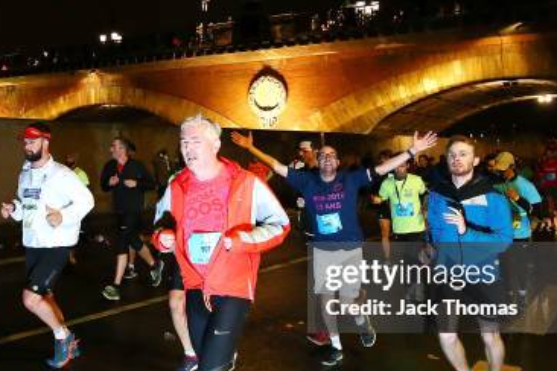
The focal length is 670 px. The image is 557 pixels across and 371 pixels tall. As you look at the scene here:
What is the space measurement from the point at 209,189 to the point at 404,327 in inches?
160

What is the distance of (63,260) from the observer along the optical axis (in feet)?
17.7

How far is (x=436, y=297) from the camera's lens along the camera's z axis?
14.9ft

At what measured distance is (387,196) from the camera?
8292 mm

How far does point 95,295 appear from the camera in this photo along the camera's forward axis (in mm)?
8173

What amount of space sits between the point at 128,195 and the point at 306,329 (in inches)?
121

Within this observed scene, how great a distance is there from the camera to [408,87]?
91.6 feet

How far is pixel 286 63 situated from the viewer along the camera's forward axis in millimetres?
29553

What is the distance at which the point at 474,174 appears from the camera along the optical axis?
15.7ft

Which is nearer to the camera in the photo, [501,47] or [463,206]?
[463,206]

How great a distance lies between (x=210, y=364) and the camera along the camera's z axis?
3.52m

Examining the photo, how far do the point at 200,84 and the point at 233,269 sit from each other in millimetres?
28317

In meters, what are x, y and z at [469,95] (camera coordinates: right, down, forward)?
(8.61, -4.11, 31.27)

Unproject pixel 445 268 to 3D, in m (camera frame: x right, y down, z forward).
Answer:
(1.09, 0.55, 4.55)

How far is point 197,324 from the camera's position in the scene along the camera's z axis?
3.71 meters

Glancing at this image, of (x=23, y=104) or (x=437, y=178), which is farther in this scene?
(x=23, y=104)

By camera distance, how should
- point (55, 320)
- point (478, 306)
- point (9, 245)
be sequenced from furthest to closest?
point (9, 245), point (55, 320), point (478, 306)

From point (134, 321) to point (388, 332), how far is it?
2616 millimetres

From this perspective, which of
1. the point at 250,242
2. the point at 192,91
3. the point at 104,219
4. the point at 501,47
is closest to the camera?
the point at 250,242

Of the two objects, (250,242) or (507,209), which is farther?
(507,209)

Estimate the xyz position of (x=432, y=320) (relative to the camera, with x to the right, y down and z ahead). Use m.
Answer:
(1.12, 0.98, 5.03)

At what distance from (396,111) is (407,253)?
19.8 m

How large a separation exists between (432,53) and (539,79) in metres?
4.06
